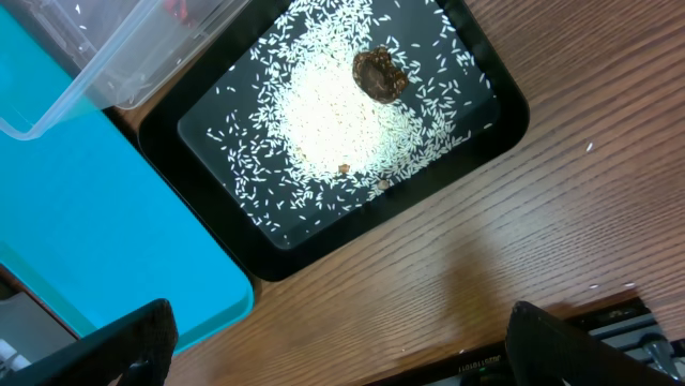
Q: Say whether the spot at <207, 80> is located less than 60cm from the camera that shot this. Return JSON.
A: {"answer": true}
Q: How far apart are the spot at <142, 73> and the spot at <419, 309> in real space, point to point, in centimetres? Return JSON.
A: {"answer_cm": 34.0}
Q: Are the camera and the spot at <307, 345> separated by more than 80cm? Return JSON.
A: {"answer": false}
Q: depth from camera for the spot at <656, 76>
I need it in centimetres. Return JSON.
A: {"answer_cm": 23.5}
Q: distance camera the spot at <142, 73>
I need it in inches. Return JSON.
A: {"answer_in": 11.7}
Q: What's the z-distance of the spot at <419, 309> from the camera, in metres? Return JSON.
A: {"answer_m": 0.356}
